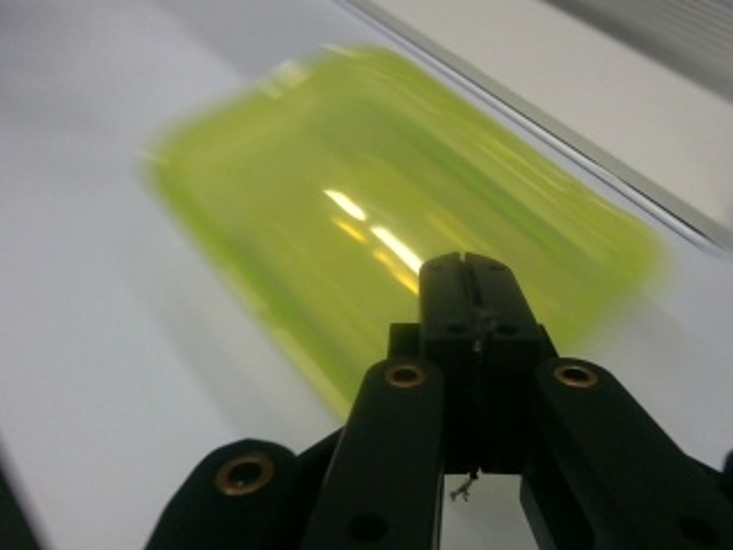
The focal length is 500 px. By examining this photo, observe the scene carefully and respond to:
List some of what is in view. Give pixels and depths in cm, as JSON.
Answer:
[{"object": "yellow-green lidded plastic container", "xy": [385, 216], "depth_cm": 22.3}]

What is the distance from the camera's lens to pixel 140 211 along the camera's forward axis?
0.229 meters

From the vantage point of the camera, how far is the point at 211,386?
7.25 inches

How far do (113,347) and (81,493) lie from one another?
5.1 cm

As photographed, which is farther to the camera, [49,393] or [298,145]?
[298,145]

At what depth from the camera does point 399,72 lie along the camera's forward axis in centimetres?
27.2

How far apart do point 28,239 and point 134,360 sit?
81 mm

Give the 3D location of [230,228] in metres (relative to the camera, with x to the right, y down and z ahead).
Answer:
(-0.058, -0.020, 0.222)

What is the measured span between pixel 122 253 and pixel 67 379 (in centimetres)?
5.5

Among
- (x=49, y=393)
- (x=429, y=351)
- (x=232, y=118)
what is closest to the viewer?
(x=429, y=351)

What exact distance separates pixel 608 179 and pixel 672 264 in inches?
1.96

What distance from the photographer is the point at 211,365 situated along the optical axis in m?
0.189

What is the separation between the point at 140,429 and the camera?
0.177m

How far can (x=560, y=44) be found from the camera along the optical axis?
0.262m

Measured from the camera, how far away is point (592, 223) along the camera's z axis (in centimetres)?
21.5

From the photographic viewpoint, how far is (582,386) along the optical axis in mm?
68

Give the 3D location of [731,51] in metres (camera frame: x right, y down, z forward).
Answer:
(0.201, -0.123, 0.254)

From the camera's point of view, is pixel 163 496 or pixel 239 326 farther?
pixel 239 326
